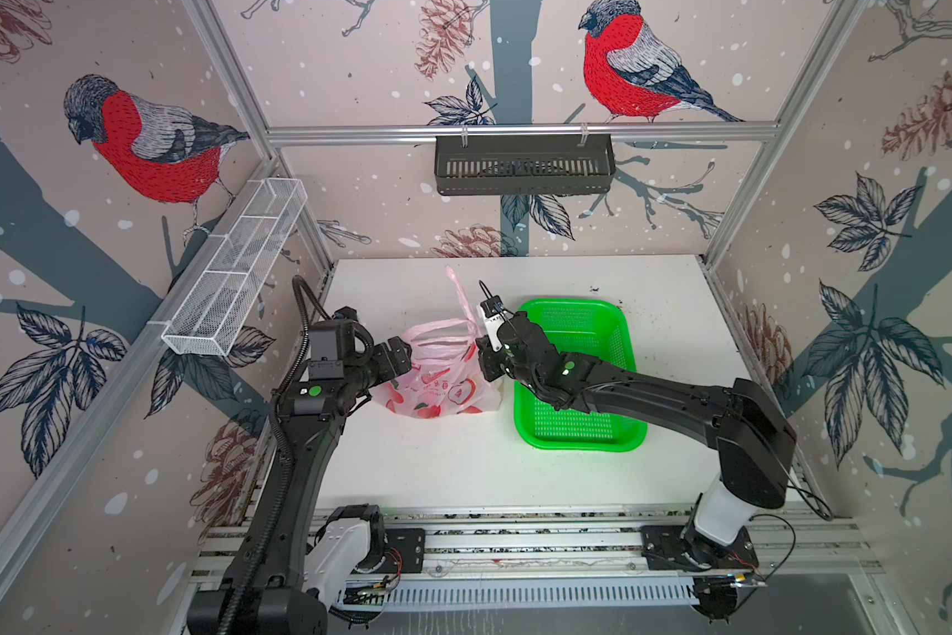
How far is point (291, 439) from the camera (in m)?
0.484
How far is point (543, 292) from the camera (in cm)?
121.0
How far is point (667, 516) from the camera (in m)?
0.809
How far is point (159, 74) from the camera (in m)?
0.689
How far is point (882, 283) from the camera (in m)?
0.705
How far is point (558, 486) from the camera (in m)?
0.831
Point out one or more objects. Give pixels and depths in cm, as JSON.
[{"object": "white wire mesh shelf", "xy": [234, 264], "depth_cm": 81.0}]
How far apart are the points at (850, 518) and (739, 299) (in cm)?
55.4
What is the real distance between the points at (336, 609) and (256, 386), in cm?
50.9
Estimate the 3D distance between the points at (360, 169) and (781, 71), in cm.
100.5
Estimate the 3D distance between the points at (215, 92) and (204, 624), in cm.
93.1
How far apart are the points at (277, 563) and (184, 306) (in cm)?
49.0
